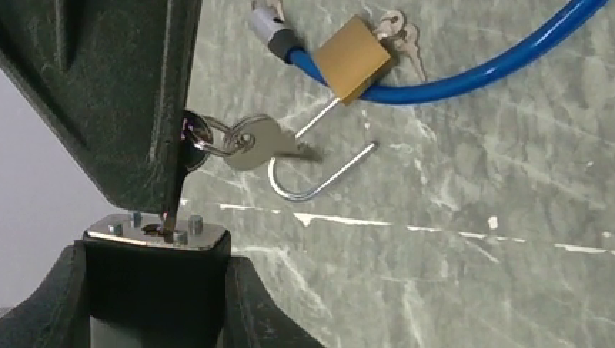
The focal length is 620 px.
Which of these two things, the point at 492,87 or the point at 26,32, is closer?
the point at 26,32

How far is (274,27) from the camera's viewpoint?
524mm

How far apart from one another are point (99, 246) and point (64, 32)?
0.159 feet

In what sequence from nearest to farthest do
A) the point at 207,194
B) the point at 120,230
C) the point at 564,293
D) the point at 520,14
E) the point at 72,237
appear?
1. the point at 120,230
2. the point at 564,293
3. the point at 520,14
4. the point at 207,194
5. the point at 72,237

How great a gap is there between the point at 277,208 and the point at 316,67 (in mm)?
122

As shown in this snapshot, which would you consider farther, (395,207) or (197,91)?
(197,91)

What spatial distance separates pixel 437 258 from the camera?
1.322ft

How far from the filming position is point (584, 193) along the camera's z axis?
342 millimetres

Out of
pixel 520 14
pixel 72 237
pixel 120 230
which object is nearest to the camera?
pixel 120 230

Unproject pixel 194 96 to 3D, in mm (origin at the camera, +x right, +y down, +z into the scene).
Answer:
(-122, -83, 654)

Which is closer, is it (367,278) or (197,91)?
(367,278)

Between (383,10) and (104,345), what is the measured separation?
1.293 ft

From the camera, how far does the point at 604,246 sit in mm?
332

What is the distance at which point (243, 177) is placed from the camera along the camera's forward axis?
1.870 ft

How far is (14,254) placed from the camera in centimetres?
61.7

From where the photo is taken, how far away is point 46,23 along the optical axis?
0.373 ft

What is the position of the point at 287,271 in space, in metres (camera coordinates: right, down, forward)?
(-0.018, 0.080, 0.509)

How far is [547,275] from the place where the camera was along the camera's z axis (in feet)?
1.15

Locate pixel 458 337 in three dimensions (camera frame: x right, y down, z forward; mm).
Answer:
(87, 98, 385)

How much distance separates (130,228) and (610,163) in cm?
27.2

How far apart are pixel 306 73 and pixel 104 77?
390 mm

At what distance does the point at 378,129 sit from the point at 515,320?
0.16 m

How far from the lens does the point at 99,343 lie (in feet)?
0.34
